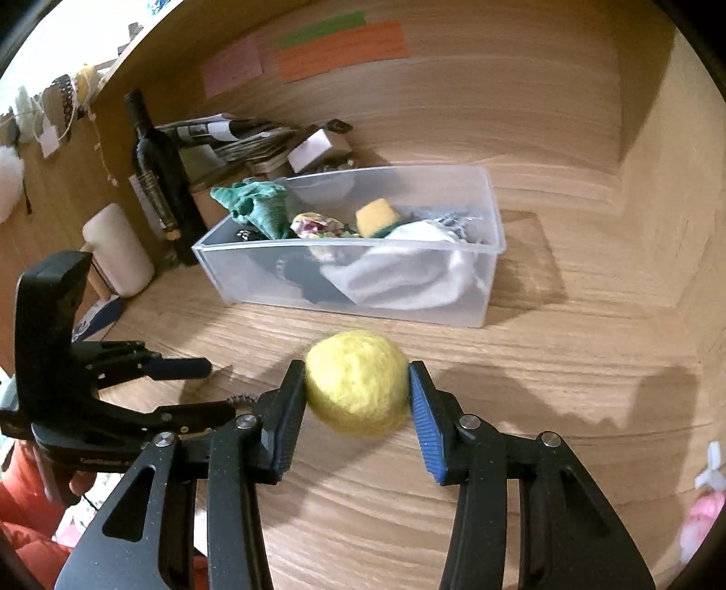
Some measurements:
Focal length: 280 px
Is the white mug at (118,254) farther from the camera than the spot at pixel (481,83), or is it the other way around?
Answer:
The white mug at (118,254).
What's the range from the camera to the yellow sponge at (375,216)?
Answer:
Approximately 219mm.
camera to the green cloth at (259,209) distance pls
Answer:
Approximately 241mm.
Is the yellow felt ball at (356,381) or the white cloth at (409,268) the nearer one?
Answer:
The yellow felt ball.
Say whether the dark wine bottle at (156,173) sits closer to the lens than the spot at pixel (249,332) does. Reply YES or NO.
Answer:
NO.
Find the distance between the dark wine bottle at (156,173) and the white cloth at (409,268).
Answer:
Approximately 355mm.
